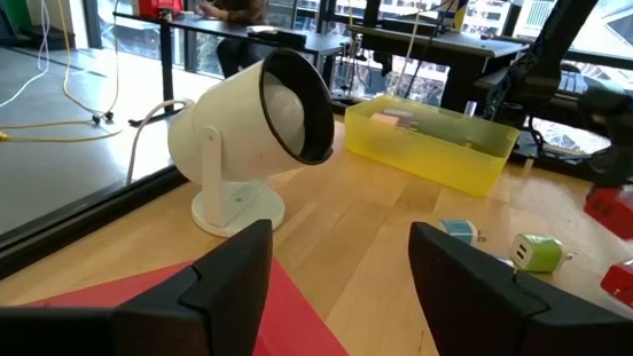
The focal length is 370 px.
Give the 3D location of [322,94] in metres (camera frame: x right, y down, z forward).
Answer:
(0.006, -0.086, 0.379)

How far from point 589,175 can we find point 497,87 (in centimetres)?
22.4

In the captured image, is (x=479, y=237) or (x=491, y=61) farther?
(x=491, y=61)

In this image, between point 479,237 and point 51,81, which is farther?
point 51,81

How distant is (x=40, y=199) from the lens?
187.2 cm

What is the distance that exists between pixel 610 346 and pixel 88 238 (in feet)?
1.329

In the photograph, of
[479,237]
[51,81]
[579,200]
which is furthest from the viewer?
[51,81]

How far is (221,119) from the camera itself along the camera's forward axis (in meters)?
0.323

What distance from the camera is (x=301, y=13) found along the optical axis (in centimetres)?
296.1

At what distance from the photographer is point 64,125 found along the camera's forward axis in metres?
2.711

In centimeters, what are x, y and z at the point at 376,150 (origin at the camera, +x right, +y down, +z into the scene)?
(9.5, -4.4, 59.4)

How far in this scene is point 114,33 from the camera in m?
3.884

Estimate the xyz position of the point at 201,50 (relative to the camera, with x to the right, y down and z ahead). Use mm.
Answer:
(-1110, -1224, 3505)

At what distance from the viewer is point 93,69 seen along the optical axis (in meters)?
3.867

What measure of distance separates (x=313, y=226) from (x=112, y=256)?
206 mm

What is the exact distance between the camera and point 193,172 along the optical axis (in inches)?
14.77

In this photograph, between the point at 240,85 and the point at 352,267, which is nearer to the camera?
the point at 240,85

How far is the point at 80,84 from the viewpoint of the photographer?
139.43 inches

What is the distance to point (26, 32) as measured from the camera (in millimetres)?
3893

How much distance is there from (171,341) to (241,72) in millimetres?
310

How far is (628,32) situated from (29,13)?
5.361 metres

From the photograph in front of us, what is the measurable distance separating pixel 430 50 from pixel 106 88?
11.246ft

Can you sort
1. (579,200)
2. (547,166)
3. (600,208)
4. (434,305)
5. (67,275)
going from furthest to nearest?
(547,166) → (579,200) → (600,208) → (67,275) → (434,305)
